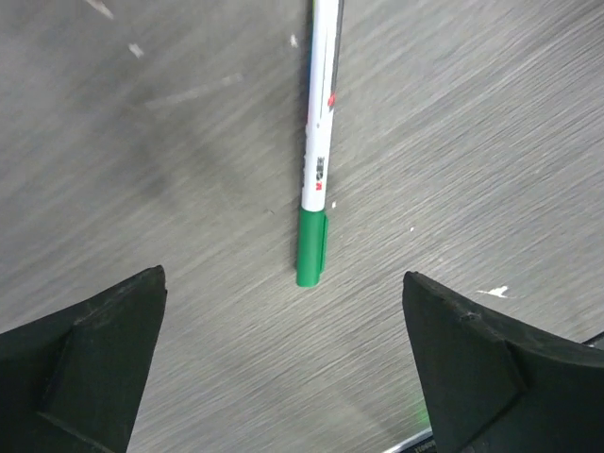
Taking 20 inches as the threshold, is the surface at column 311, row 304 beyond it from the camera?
no
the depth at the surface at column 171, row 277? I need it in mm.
Depth: 193 millimetres.
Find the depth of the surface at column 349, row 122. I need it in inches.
It's 6.7 inches away.
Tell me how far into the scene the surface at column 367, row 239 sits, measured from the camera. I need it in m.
Roughly 0.205 metres.
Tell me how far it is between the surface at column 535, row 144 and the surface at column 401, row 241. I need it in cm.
~7.7 centimetres
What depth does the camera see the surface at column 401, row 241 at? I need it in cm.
About 21.0 centimetres.
